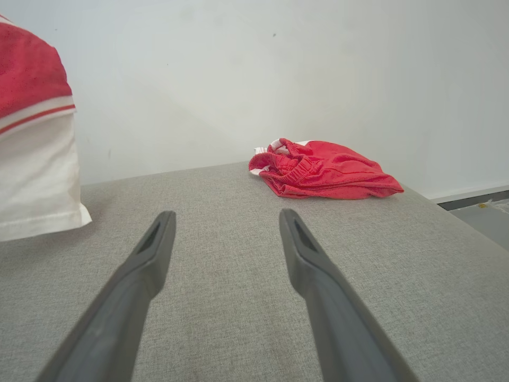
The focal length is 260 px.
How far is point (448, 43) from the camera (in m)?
0.602
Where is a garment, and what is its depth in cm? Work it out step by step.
Pixel: (313, 168)
Edge pixels: (248, 165), (388, 174)
Size in pixels = √((388 - 248)² + (174 - 165)²) = 140 px
Real size ≈ 18.6 cm
Distance from the camera = focal length · real size / size in pixels = 260 · 18.6 / 140 = 34.5 cm
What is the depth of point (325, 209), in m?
0.312
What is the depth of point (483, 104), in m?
0.690
